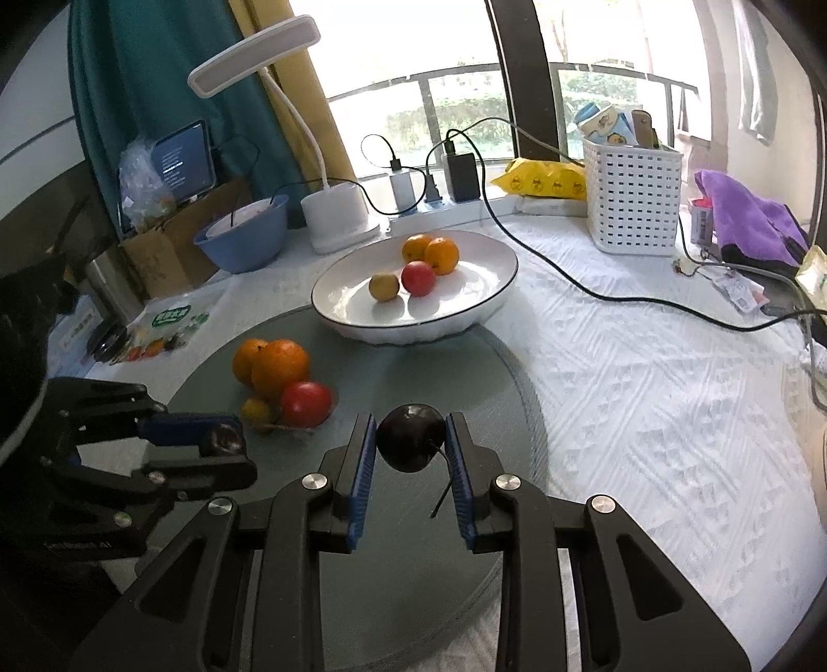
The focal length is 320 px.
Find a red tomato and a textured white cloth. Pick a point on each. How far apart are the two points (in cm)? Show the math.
Red tomato: at (305, 402), depth ≈ 18.1 cm
Textured white cloth: at (676, 416), depth ≈ 13.3 cm
Difference in the image plane ≈ 21.8 cm
Depth difference = 18.1 - 13.3 = 4.8 cm
Total distance = √(difference in the image plane² + depth difference²) = √(21.8² + 4.8²) = 22.3 cm
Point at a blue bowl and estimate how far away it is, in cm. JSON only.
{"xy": [251, 243], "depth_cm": 39.6}
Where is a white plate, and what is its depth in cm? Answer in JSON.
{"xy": [463, 297], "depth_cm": 25.9}
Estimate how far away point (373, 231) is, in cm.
43.2
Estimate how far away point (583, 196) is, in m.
0.339
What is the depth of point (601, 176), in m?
0.233
